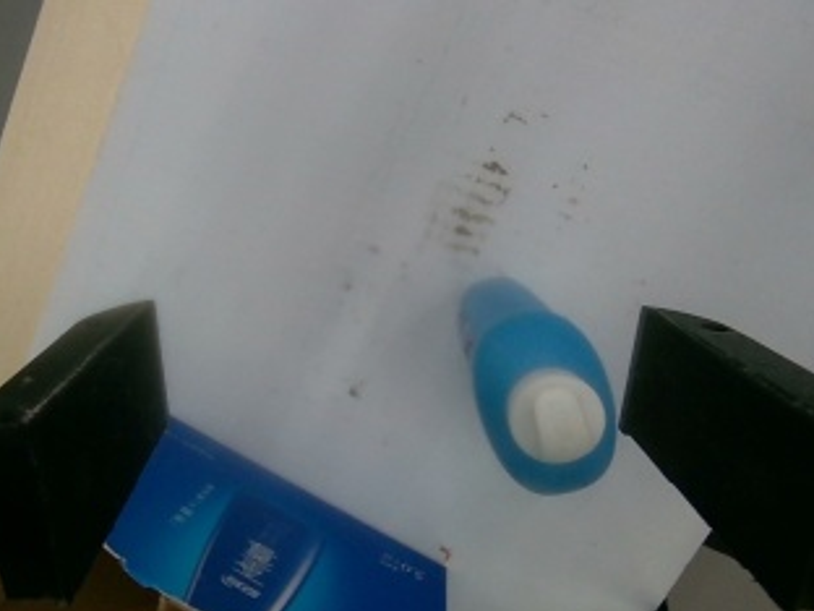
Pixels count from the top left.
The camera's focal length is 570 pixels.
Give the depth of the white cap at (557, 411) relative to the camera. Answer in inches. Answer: Depth: 7.6 inches.
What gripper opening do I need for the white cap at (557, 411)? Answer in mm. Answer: Maybe 32 millimeters.
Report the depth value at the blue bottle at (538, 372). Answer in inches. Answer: Its depth is about 8.0 inches.
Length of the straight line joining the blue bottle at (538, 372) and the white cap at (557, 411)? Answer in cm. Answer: That's roughly 1.6 centimeters.
